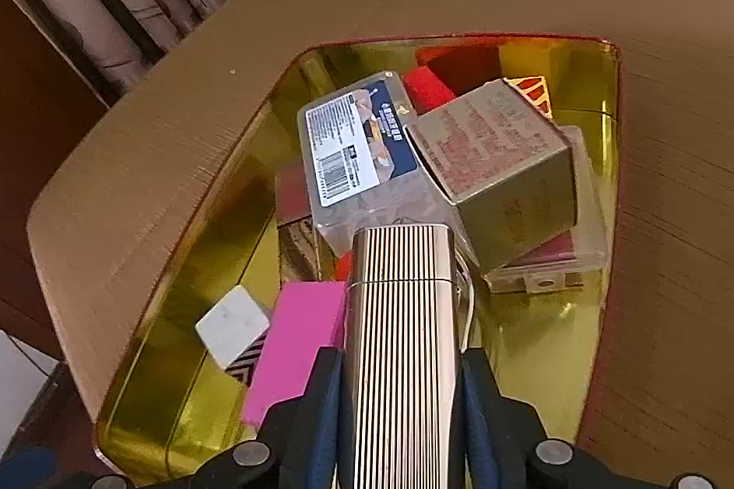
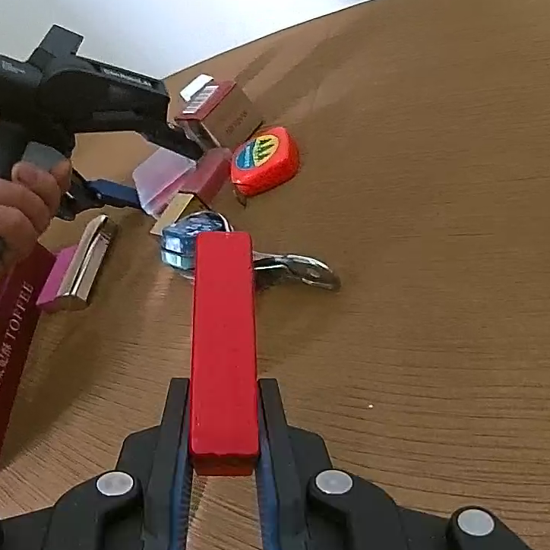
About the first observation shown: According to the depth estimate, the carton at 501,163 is 142 millimetres from the camera.
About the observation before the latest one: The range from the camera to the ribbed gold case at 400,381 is 99 millimetres.
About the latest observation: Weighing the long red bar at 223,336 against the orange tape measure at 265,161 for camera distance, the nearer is the long red bar.
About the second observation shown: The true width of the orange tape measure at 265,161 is 49 millimetres.
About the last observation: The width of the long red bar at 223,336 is 14 millimetres.
